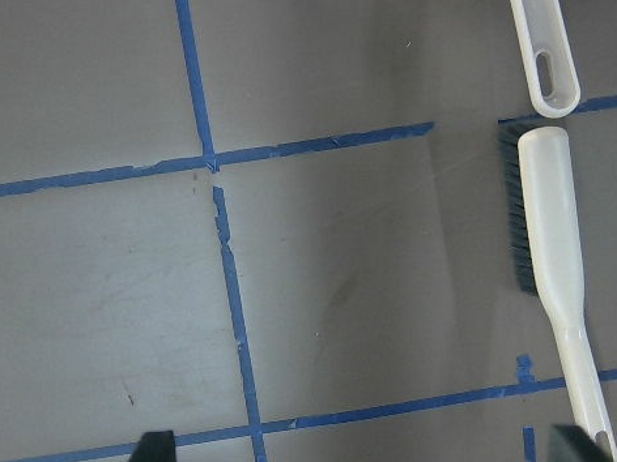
Prompt: Please say if the brush is on the left or right of the tool.
Response: right

Prompt: Give the vertical distance between the gripper's pointing direction and the brush in the hand-mounted camera view. (in cm) Digits only. Use signs: + is down.
Response: -8.0

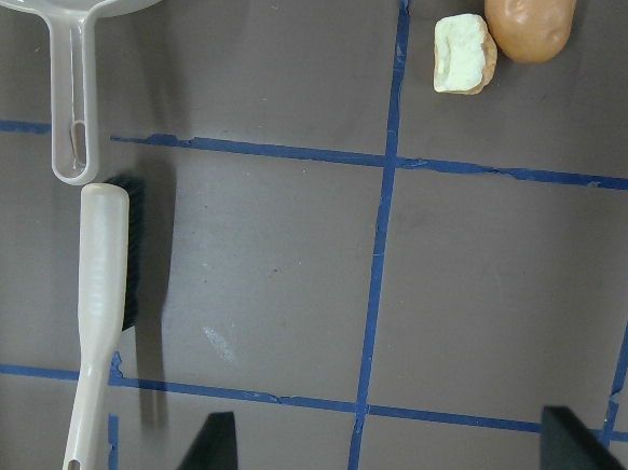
Prompt: Please say if the brush is on the left or right of the tool.
Response: left

Prompt: Give the vertical distance between the gripper's pointing direction and the cream plastic dustpan in the hand-mounted camera view. (in cm) Digits only. Use signs: + is down.
Response: -20.7

